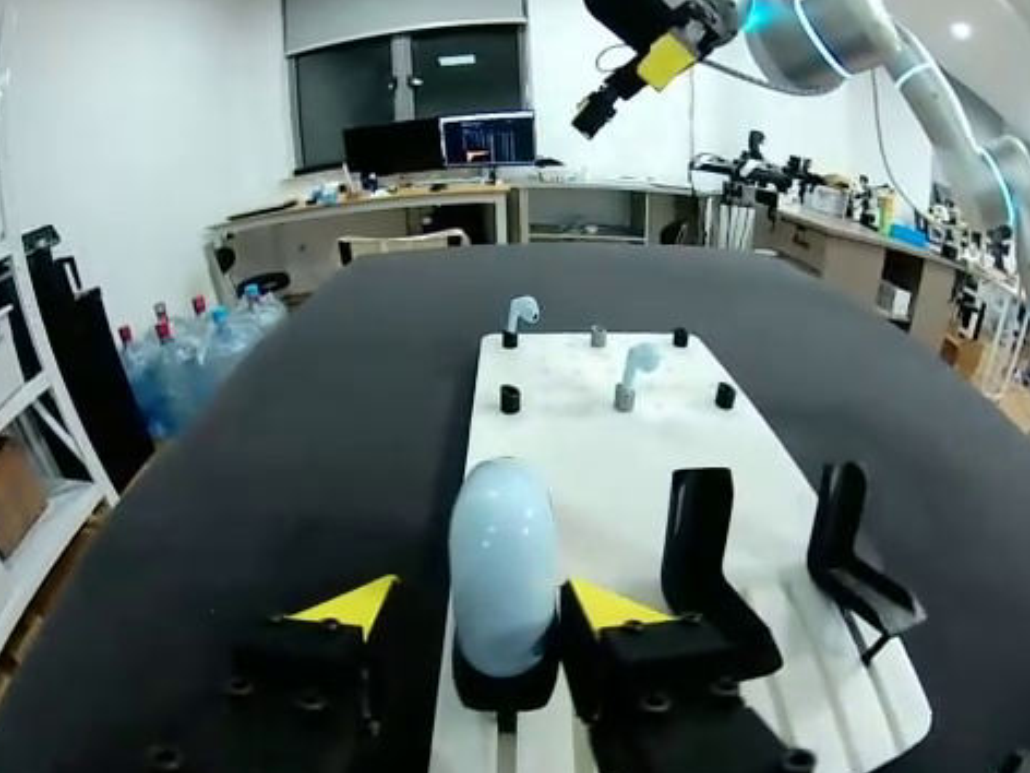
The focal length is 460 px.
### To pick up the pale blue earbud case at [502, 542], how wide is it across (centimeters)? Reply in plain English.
The width across the pale blue earbud case at [502, 542] works out to 2.4 cm.

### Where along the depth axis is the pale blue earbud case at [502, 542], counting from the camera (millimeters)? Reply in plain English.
Relative to the camera, the pale blue earbud case at [502, 542] sits at a depth of 91 mm.

